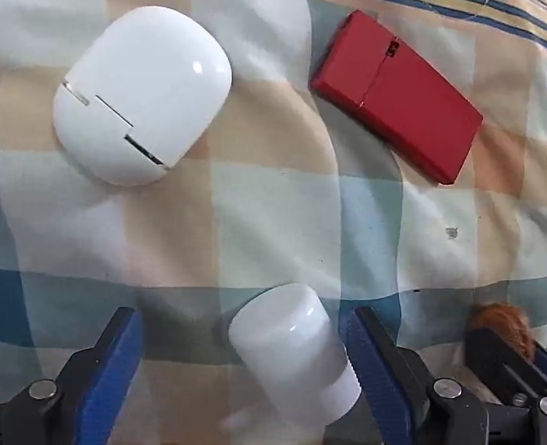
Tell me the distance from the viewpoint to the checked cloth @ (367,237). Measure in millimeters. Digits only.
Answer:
138
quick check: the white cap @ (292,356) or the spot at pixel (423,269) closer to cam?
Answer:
white cap @ (292,356)
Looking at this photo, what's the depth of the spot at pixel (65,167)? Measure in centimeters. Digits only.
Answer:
11.1
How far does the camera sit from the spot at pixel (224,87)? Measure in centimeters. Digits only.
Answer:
11.0
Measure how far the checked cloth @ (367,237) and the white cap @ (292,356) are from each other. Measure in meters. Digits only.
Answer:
0.051
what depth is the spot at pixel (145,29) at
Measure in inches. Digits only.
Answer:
4.0
